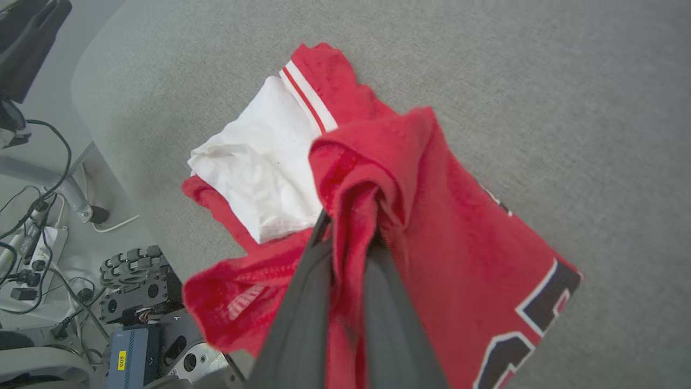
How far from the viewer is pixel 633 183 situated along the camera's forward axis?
0.498 ft

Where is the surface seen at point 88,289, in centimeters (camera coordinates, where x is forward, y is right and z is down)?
(75.4, -76.7, 30.1)

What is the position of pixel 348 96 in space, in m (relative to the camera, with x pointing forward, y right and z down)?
(0.209, 0.004, -0.074)

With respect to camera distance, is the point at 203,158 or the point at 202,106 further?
the point at 202,106

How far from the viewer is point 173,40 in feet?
1.099

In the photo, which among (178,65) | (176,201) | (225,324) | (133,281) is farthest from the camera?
(133,281)

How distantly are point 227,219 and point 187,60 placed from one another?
0.220 m

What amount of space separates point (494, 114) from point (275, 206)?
16.9cm

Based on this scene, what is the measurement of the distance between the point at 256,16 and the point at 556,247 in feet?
1.178

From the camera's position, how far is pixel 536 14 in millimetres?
209

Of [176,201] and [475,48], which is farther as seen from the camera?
[176,201]

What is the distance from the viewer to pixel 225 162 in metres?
0.215

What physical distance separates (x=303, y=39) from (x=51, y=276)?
1.112 meters

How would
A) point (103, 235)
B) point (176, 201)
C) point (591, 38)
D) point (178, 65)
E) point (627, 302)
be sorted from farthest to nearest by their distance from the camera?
point (103, 235), point (178, 65), point (176, 201), point (591, 38), point (627, 302)

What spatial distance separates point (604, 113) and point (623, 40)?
0.238ft

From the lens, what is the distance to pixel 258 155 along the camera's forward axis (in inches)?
7.92

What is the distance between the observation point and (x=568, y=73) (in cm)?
18.4

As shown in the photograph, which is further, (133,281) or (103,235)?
(103,235)

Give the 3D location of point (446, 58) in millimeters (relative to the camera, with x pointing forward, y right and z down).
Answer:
(214, 84, -108)

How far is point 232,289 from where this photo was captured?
108mm

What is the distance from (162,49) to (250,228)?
0.309m

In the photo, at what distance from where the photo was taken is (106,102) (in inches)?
14.01

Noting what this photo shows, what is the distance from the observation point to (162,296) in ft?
1.522
